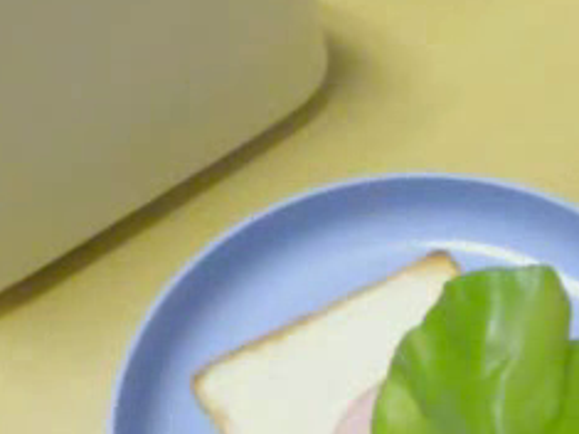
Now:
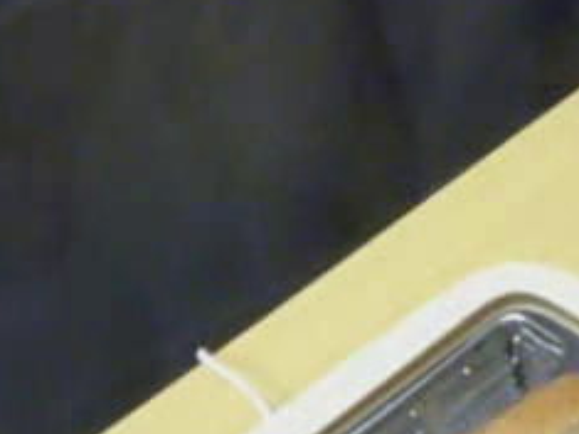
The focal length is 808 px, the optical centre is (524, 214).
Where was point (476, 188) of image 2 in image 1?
out of view
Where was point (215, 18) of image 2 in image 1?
out of view
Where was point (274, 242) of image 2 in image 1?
out of view
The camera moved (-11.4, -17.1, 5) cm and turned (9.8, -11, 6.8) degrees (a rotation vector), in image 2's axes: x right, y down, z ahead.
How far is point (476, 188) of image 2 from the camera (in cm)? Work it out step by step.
In image 1: out of view, so can't triangulate
Depth ≈ 59.2 cm
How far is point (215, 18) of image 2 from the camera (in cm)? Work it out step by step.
In image 1: out of view, so can't triangulate
Depth ≈ 60.2 cm
